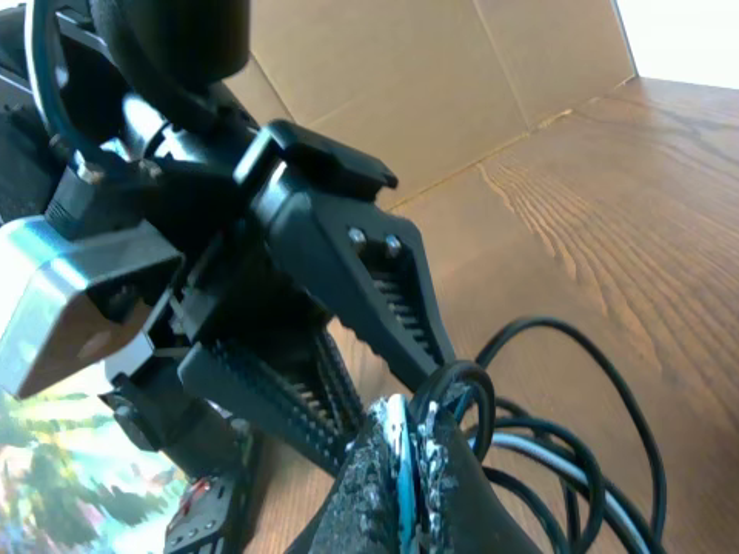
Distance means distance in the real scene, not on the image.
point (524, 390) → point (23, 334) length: 378 millimetres
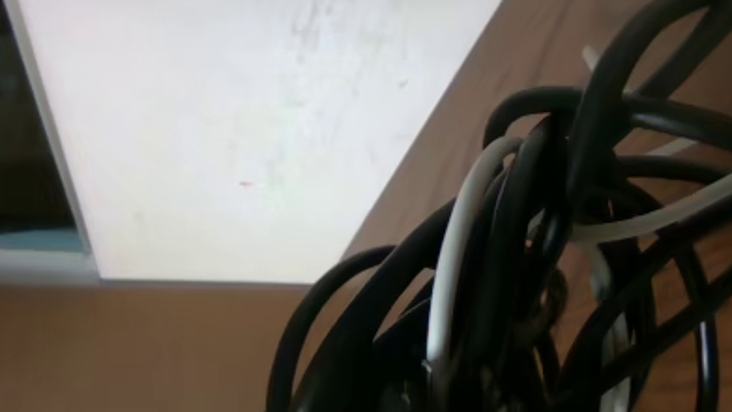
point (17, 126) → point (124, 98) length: 204 millimetres
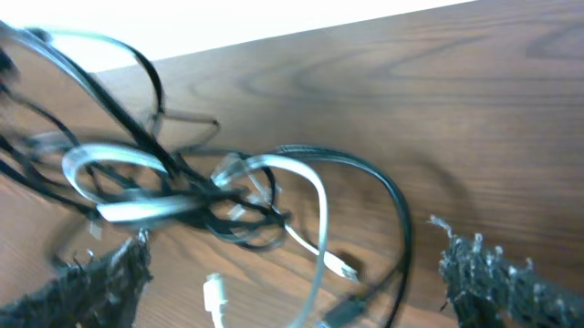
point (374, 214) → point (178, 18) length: 474 millimetres
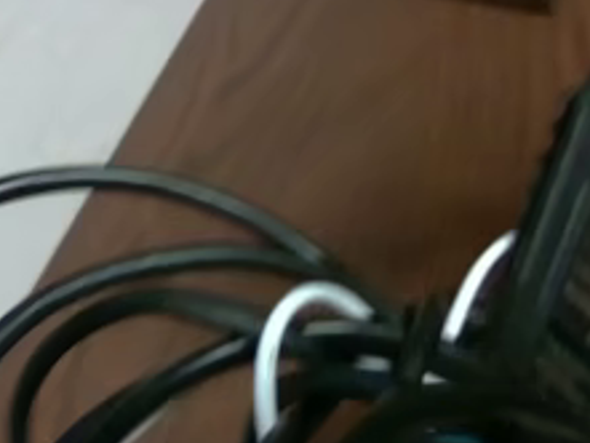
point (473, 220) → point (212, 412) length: 159 millimetres
